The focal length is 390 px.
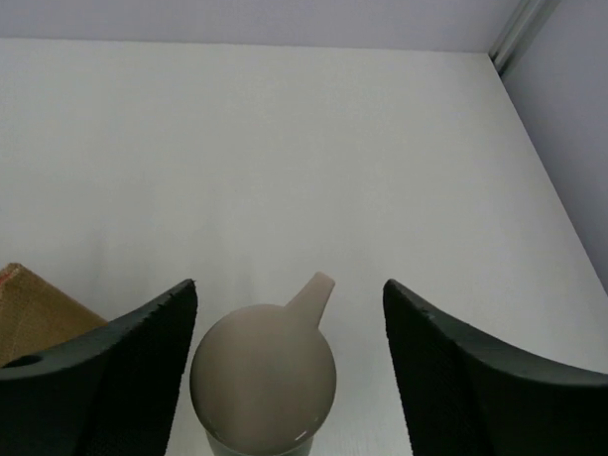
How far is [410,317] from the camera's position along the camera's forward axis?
0.12 metres

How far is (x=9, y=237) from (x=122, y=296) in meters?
0.12

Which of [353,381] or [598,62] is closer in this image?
[353,381]

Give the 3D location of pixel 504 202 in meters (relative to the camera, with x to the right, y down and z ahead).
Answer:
(0.225, -0.028, 0.438)

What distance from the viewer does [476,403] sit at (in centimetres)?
7.5

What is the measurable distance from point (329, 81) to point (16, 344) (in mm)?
433

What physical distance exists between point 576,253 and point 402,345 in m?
0.39

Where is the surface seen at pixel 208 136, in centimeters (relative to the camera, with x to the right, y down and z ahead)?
(-10.5, -10.1, 43.0)

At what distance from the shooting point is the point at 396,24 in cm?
51.3

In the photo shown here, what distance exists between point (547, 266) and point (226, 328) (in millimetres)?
393

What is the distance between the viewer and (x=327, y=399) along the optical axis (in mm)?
122

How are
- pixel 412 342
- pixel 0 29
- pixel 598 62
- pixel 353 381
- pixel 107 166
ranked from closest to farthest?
1. pixel 412 342
2. pixel 353 381
3. pixel 107 166
4. pixel 598 62
5. pixel 0 29

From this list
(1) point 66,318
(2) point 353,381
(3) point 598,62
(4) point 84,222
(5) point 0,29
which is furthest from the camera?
(5) point 0,29

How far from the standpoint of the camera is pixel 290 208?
1.305 feet

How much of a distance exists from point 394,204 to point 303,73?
0.21m

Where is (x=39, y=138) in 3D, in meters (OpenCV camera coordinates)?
(-0.277, -0.094, 0.400)

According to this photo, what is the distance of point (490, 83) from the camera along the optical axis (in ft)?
1.77

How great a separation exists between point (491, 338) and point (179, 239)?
0.32 metres

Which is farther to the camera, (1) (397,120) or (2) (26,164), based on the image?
(1) (397,120)

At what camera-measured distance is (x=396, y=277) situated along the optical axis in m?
0.38

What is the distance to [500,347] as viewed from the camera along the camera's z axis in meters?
0.09

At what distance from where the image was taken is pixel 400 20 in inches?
20.06

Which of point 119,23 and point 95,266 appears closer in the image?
point 95,266
